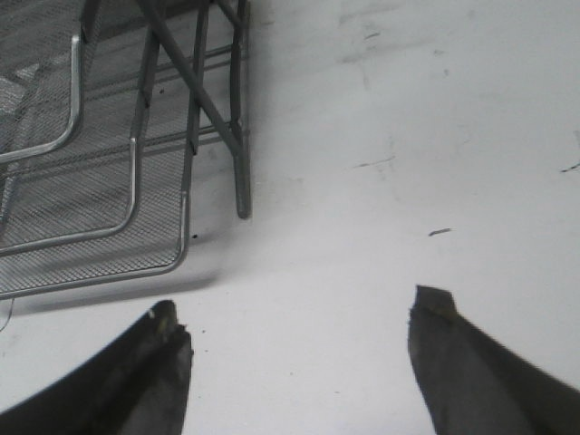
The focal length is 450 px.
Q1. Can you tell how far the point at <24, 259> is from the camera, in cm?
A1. 44.0

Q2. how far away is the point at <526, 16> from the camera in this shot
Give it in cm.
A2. 37.7

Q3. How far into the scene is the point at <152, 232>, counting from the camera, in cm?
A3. 40.0

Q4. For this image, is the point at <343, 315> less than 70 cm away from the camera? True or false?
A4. True.

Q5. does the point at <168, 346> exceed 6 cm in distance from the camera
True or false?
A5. True.

